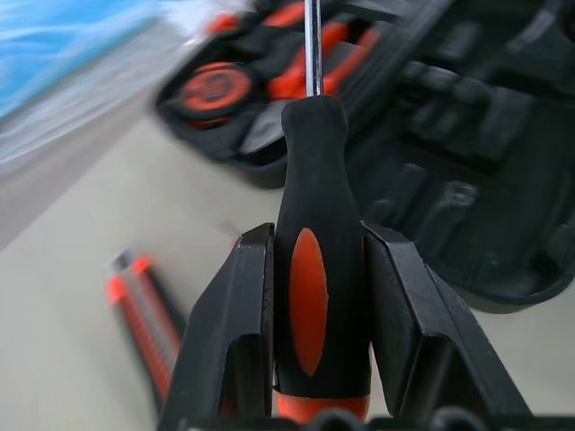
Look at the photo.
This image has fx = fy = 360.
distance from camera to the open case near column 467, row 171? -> Approximately 198 mm.
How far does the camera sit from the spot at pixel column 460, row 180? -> 193 mm, roughly.
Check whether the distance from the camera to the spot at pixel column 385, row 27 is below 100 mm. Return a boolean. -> False
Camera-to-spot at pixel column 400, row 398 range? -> Somewhere near 63 mm.
